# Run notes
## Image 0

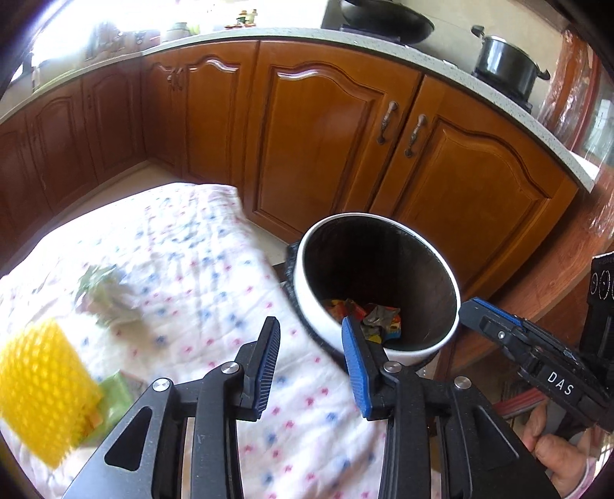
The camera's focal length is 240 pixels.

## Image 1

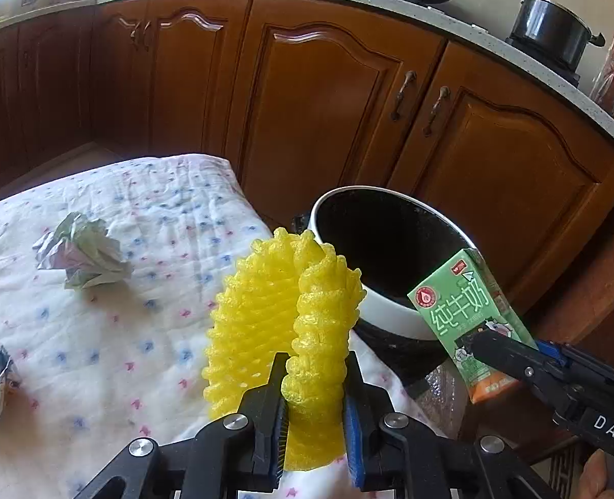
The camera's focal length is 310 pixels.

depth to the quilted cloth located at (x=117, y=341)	19.5 cm.
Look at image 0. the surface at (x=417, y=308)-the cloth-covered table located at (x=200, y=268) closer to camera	The cloth-covered table located at (x=200, y=268).
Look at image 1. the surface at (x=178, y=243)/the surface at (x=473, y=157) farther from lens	The surface at (x=473, y=157).
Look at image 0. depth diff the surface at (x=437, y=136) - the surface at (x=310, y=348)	24.8 cm.
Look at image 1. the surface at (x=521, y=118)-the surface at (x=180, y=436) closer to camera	The surface at (x=180, y=436).
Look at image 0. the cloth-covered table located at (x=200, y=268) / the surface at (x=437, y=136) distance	54.3 cm.
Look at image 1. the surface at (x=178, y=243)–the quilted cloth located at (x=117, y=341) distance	11.4 cm.
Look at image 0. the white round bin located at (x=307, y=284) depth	20.8 cm.
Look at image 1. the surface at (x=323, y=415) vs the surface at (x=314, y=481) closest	The surface at (x=323, y=415).
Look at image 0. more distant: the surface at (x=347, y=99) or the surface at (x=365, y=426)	The surface at (x=347, y=99).
